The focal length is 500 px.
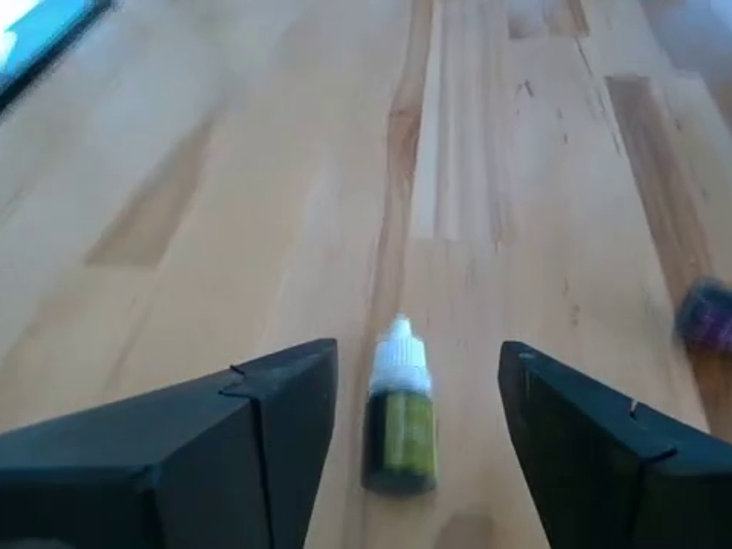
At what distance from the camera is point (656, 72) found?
0.25 metres

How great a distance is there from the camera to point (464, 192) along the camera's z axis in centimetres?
20.7

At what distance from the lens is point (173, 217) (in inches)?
8.48

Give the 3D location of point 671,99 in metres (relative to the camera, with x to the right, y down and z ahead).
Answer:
(0.147, -0.084, 0.232)

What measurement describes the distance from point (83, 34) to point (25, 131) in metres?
0.11

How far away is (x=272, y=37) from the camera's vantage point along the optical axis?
314 mm

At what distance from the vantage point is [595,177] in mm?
205

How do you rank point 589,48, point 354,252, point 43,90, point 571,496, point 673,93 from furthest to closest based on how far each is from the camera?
1. point 43,90
2. point 589,48
3. point 673,93
4. point 354,252
5. point 571,496

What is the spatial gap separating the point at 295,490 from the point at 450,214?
14.6cm

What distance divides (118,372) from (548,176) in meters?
0.18

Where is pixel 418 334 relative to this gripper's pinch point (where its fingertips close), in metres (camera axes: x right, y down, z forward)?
(0.004, 0.001, 0.057)

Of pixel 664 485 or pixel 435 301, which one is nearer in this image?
pixel 664 485

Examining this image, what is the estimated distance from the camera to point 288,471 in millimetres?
69

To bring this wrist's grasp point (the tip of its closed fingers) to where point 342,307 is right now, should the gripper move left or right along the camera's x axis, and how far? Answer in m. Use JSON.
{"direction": "left", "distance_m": 0.022}

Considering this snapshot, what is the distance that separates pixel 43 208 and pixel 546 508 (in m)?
0.24

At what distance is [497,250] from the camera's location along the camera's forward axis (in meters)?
0.18

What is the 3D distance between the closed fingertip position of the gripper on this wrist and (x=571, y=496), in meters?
0.04

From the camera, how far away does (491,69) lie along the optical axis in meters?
0.27

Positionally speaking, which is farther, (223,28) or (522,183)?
(223,28)

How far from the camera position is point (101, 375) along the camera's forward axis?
0.552 ft

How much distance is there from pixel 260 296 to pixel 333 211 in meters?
0.05

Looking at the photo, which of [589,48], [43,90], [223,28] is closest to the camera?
[589,48]

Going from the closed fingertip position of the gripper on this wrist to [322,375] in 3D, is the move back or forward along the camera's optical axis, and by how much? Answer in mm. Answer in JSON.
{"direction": "back", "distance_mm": 19}

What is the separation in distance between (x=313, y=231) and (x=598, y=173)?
0.400 ft

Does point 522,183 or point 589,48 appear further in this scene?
point 589,48

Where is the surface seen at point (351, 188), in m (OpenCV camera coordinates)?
(-0.006, -0.037, 0.215)

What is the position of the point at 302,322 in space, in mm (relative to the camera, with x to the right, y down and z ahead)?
(-22, 17, 174)
